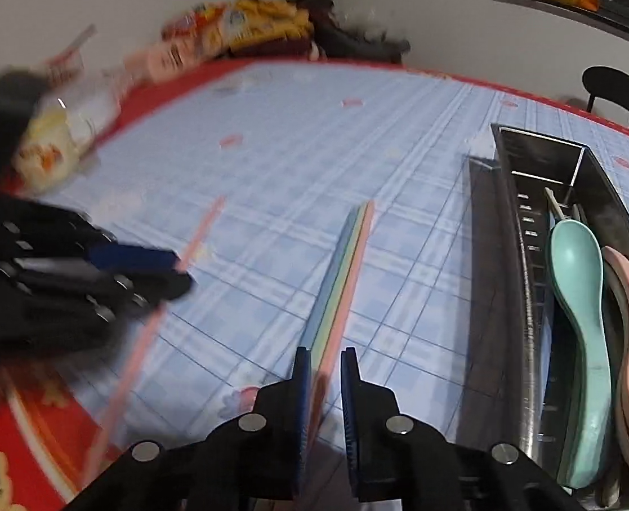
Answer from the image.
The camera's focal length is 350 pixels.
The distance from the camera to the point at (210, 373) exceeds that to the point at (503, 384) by 2 cm.
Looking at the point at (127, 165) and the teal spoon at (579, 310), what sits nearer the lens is the teal spoon at (579, 310).
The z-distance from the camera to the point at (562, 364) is 14 cm.
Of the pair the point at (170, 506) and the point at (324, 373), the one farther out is the point at (324, 373).
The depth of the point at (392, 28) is 94 cm.
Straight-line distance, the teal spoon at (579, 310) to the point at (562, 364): 3 cm.
